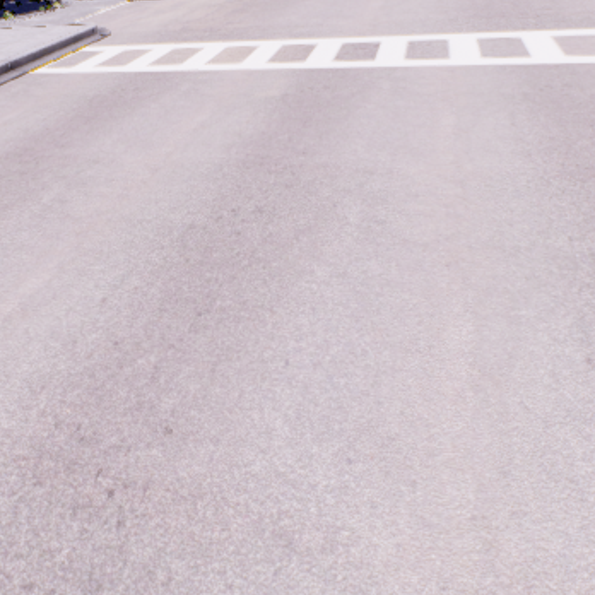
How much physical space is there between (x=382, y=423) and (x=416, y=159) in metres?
4.50

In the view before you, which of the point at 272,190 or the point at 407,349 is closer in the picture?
the point at 407,349

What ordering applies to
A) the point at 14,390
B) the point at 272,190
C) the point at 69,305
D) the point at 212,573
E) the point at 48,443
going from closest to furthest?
the point at 212,573
the point at 48,443
the point at 14,390
the point at 69,305
the point at 272,190

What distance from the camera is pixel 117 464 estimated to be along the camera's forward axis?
324cm

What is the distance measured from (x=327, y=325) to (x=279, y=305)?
471 mm

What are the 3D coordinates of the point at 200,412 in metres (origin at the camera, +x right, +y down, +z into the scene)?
(-0.67, 0.78, 3.62)

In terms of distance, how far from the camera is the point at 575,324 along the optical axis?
4.51 metres

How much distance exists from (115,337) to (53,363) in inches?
20.7

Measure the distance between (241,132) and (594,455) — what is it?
643cm

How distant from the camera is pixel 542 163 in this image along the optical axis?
23.2ft

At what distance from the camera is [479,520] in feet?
10.1

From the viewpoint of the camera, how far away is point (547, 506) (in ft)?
10.4

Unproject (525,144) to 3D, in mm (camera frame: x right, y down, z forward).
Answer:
(2773, -1913, 7584)

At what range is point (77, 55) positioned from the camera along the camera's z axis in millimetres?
13781

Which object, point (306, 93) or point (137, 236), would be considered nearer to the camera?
point (137, 236)

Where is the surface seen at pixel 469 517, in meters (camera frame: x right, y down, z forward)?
(0.88, 1.18, 3.09)

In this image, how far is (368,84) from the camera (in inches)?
402

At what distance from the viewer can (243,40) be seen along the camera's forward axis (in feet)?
46.6

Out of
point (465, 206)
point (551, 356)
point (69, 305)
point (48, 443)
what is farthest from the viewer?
point (465, 206)

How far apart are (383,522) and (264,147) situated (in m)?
5.83

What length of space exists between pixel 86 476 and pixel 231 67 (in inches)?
415

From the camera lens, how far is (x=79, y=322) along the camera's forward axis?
14.5 feet

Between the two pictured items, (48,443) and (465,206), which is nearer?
(48,443)
